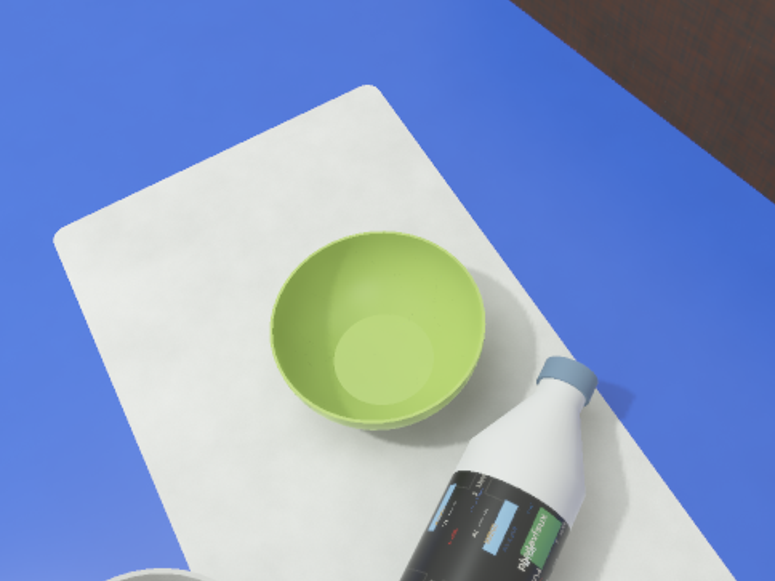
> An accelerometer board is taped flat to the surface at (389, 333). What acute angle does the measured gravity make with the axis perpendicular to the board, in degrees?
0 deg
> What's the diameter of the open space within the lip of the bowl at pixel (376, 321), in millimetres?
116 mm
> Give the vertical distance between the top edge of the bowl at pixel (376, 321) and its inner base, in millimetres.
47 mm
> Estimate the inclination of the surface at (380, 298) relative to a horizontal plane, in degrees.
41 deg
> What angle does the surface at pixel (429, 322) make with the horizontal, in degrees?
38 deg
